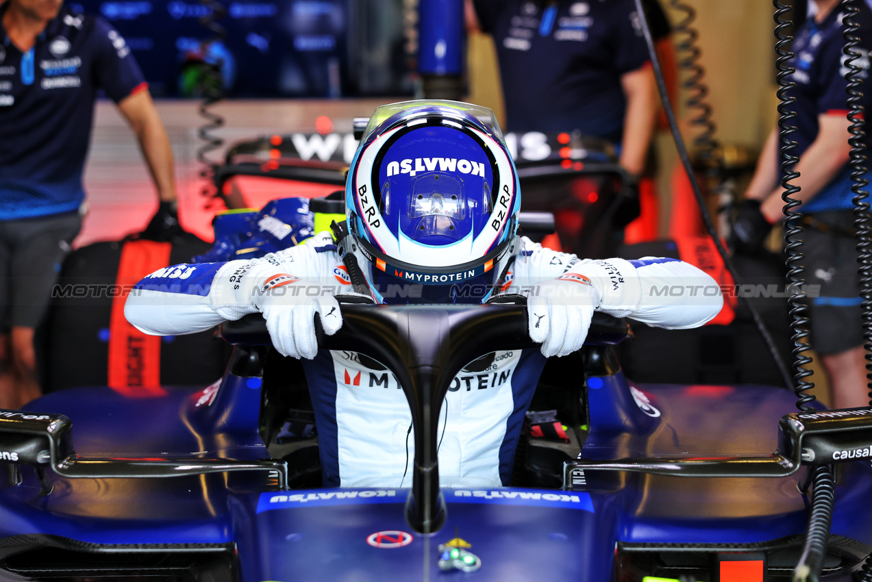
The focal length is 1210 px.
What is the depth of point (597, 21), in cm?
409.3
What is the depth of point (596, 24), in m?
4.095
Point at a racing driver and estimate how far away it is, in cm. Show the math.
Position in the image: (421, 258)
Endpoints: (129, 319), (713, 280)
Apparent span = sqrt((713 - 129)**2 + (319 - 280)**2) = 585 px
True span ~ 97.1 cm
Depth = focal length * true span / apparent span = 1210 * 97.1 / 585 = 200.8 cm
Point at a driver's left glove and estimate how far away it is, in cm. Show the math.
Position in the image: (580, 303)
Endpoints: (529, 333), (635, 270)
Apparent span = sqrt((635 - 529)**2 + (333 - 270)**2) = 123 px
True span ~ 18.8 cm
Depth = focal length * true span / apparent span = 1210 * 18.8 / 123 = 184.9 cm
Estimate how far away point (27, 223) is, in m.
3.353
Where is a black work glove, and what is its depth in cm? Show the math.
Position in the image: (749, 229)
Endpoints: (747, 253), (751, 200)
Apparent span = sqrt((751 - 747)**2 + (253 - 200)**2) = 53 px
True span ~ 13.8 cm
Depth = focal length * true span / apparent span = 1210 * 13.8 / 53 = 315.1 cm
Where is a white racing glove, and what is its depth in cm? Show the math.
Position in the image: (277, 304)
Endpoints: (216, 276), (335, 330)
Apparent span = sqrt((335 - 216)**2 + (330 - 276)**2) = 131 px
True span ~ 19.8 cm
Depth = focal length * true span / apparent span = 1210 * 19.8 / 131 = 182.9 cm
